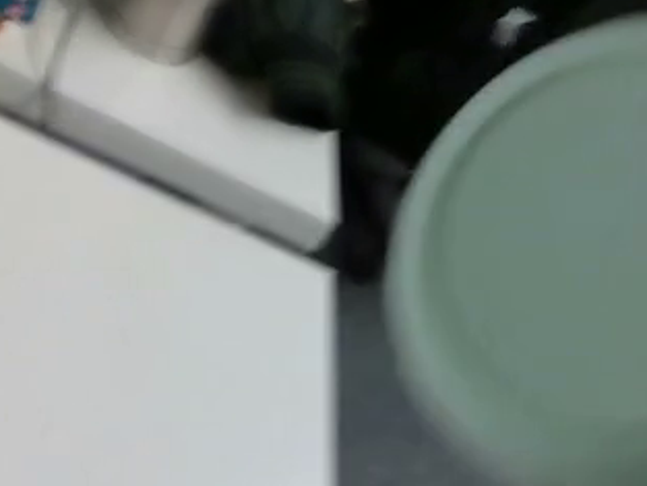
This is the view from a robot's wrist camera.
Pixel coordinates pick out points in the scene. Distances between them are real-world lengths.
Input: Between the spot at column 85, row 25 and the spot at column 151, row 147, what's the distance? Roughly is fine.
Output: 108 mm
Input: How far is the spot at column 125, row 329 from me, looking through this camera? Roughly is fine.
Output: 694 mm
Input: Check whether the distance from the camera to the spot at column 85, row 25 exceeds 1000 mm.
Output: no
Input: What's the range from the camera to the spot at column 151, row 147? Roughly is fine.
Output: 816 mm
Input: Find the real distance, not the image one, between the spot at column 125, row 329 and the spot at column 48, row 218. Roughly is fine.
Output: 87 mm
